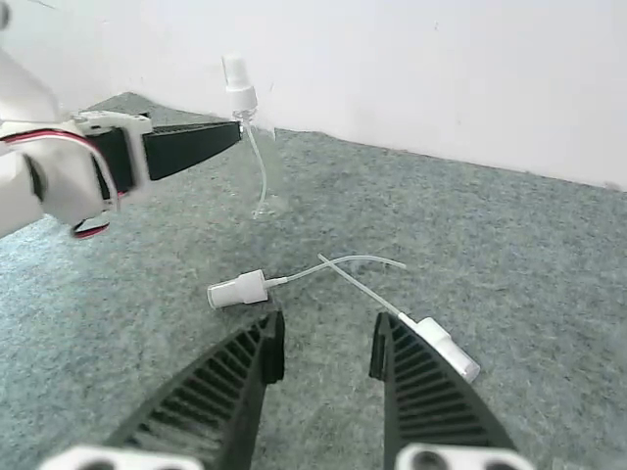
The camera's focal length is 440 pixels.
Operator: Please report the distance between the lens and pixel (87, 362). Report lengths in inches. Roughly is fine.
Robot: 12in
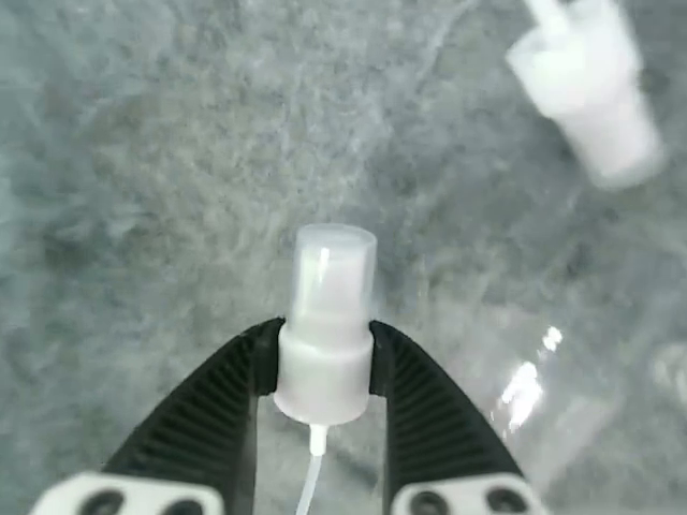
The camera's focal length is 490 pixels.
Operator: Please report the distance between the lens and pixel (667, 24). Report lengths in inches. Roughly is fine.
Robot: 5in
